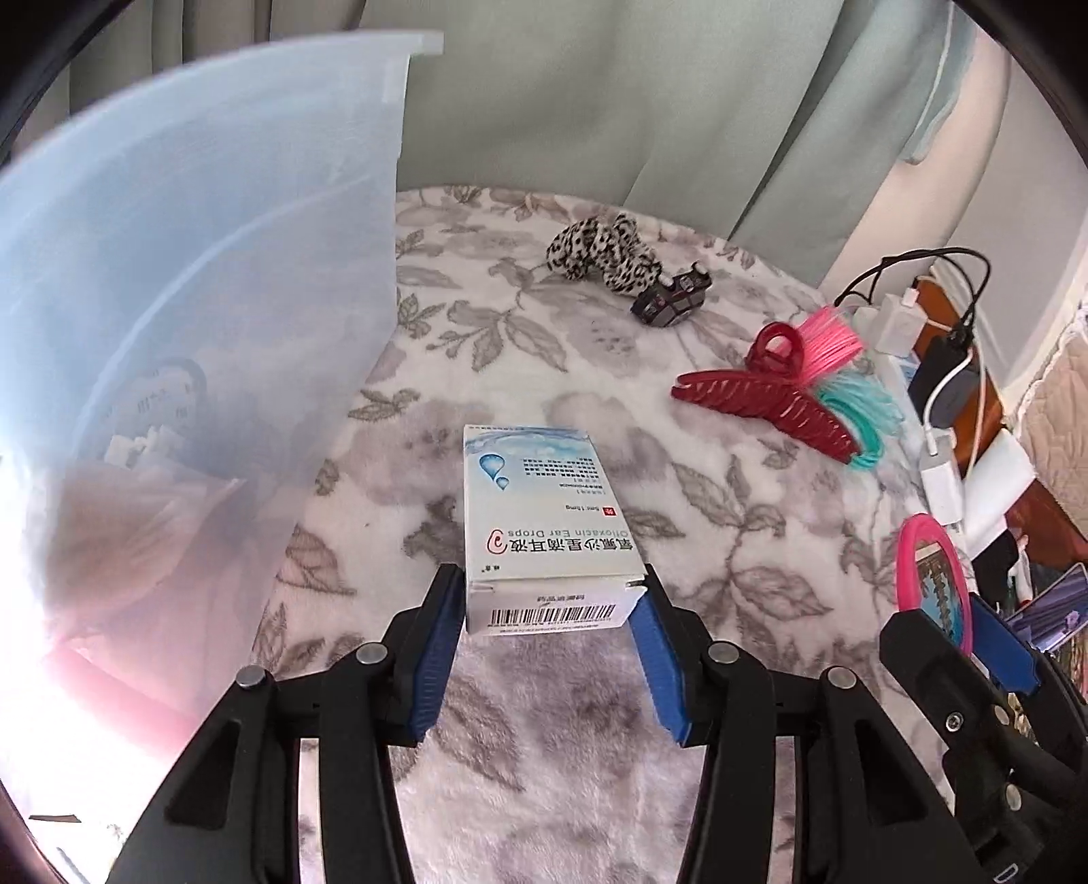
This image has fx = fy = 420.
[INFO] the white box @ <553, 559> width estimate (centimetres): 5
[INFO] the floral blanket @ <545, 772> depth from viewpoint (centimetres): 12
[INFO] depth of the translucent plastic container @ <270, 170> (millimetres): 68
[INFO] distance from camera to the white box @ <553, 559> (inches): 4
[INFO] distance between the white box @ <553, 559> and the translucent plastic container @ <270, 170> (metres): 0.13
